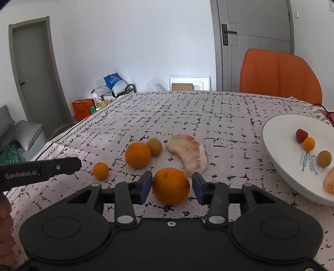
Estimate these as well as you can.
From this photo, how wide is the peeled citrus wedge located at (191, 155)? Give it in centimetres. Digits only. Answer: 3.8
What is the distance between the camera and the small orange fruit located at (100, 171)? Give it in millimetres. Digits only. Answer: 199
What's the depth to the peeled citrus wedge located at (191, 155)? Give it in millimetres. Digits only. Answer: 212
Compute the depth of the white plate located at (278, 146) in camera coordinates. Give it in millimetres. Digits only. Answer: 199
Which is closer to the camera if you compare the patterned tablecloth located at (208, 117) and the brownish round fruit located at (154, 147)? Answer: brownish round fruit
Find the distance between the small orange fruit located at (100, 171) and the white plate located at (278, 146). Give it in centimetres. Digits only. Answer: 26.4
